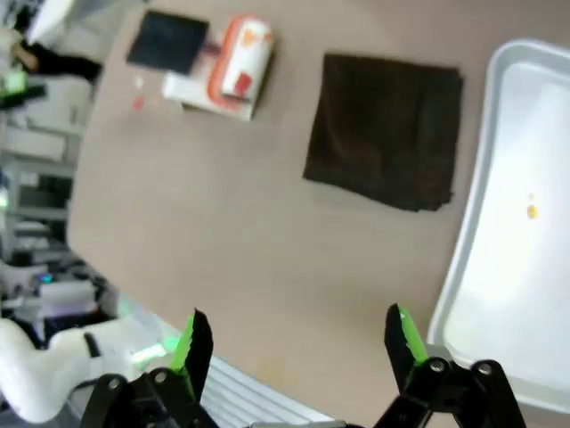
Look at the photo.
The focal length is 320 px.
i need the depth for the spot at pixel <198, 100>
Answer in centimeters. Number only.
38.5
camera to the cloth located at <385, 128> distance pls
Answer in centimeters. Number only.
32.2
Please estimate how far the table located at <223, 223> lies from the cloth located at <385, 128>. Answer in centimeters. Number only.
24.0
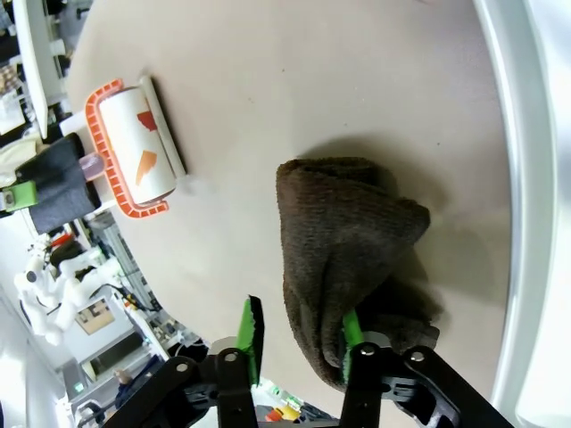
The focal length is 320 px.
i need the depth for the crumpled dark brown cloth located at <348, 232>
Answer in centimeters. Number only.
11.8
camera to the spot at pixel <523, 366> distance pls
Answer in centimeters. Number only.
12.6
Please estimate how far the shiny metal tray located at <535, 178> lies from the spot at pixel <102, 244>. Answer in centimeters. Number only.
240.8
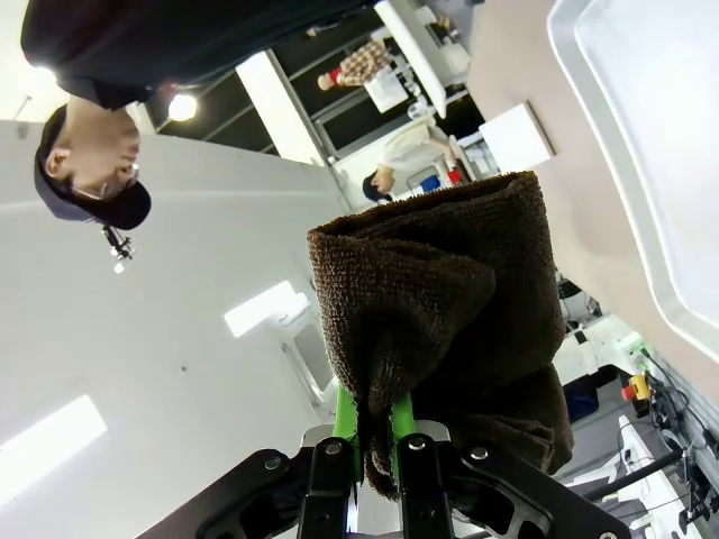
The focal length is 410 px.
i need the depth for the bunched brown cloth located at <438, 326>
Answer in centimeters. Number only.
11.8
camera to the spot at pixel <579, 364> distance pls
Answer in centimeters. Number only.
92.7
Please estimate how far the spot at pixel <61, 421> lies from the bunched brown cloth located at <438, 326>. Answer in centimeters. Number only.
185.3
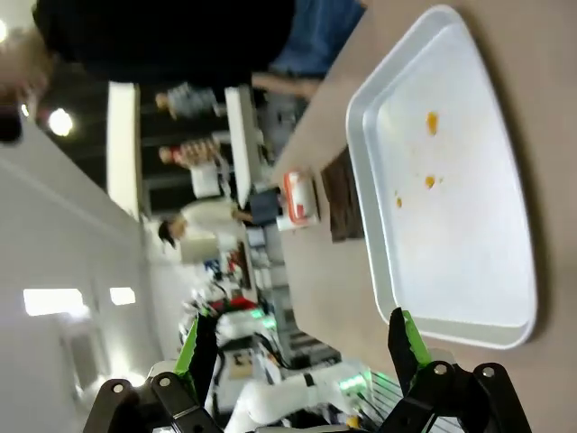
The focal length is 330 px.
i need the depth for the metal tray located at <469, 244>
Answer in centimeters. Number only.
32.4
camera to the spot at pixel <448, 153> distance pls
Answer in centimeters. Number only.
33.9
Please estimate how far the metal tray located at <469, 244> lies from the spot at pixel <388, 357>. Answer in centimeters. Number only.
30.3
